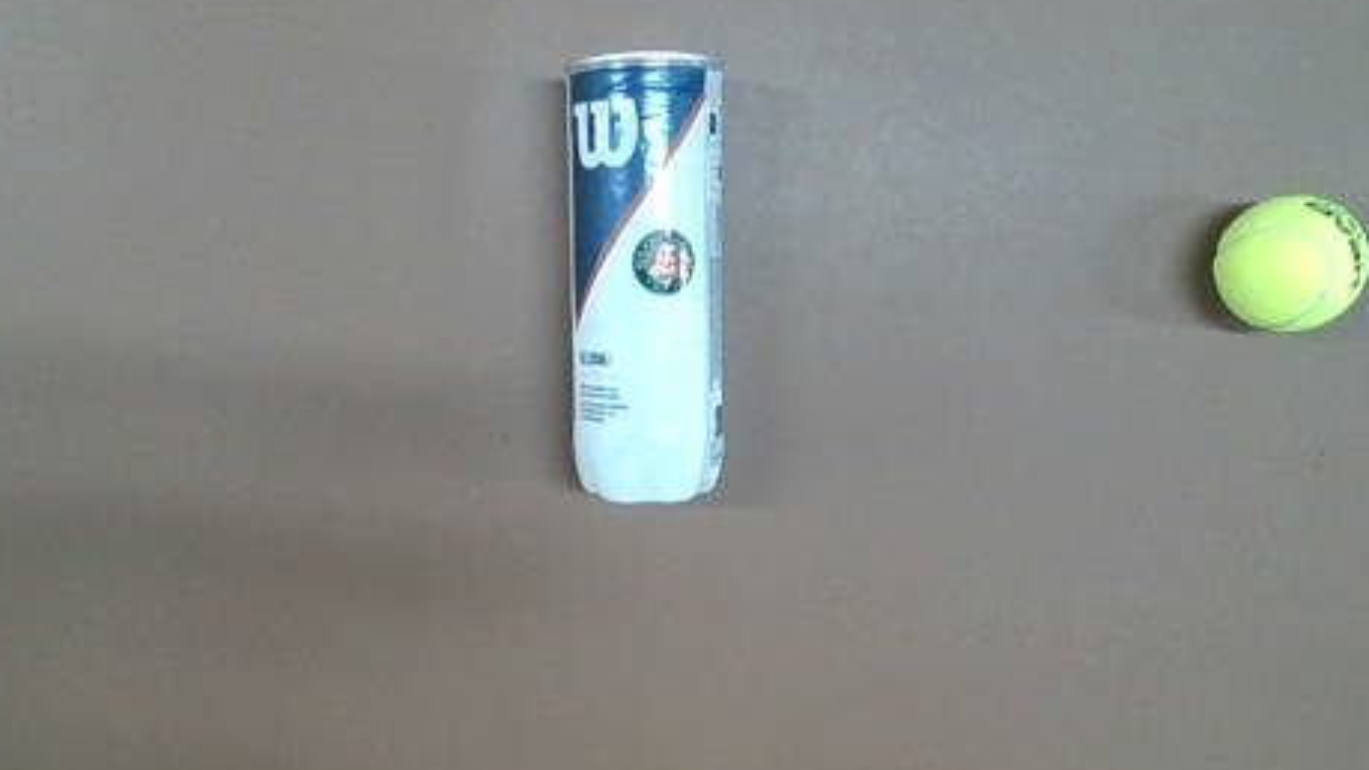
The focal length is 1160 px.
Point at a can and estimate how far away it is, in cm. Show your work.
Pixel: (648, 105)
Opposite edges: (643, 52), (647, 499)
Size in the image = √((647 - 643)² + (499 - 52)²) = 447 px
Actual size ≈ 21.0 cm
Depth = focal length · actual size / size in the image = 1160 · 21.0 / 447 = 54.5 cm
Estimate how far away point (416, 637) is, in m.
0.642
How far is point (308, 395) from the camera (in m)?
0.618
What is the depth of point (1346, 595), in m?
0.631
